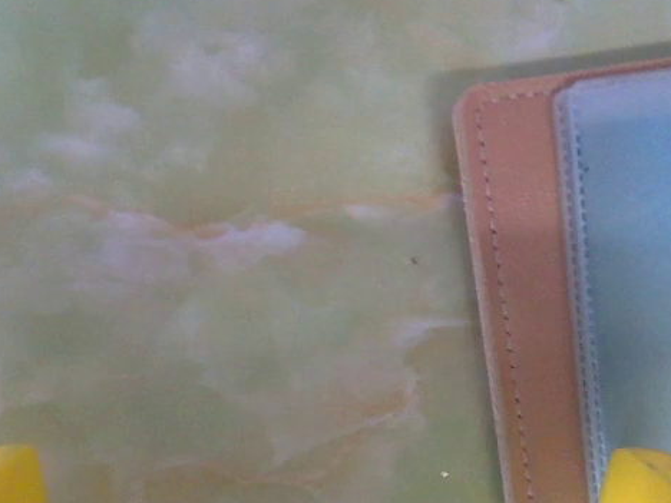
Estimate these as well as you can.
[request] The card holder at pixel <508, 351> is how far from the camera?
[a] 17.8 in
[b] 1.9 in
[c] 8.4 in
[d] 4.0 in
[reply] d
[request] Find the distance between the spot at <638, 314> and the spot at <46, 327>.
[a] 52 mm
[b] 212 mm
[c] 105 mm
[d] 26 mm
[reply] c
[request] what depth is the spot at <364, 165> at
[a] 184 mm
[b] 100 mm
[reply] b
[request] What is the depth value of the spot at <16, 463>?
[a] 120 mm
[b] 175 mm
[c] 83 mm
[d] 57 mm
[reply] c
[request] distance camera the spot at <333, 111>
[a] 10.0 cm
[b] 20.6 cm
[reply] a
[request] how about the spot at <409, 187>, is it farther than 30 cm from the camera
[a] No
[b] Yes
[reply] a
